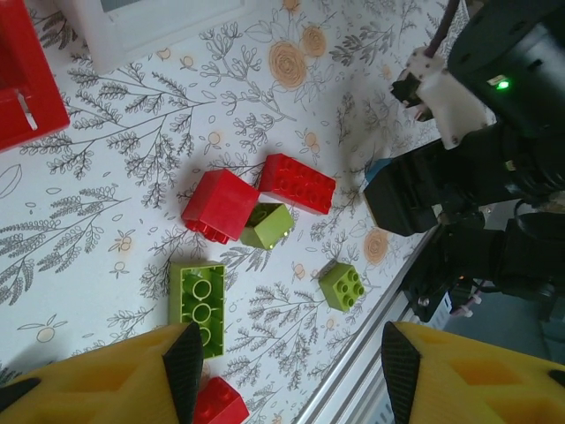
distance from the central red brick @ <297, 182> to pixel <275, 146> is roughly 37 millimetres
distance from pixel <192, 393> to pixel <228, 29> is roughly 250 millimetres
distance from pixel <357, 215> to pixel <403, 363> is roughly 276 millimetres
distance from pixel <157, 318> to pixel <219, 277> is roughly 49 millimetres
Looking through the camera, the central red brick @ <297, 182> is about 276 millimetres away.
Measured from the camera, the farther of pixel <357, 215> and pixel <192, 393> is pixel <357, 215>.
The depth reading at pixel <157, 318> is 231 millimetres.
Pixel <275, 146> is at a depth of 286 millimetres.
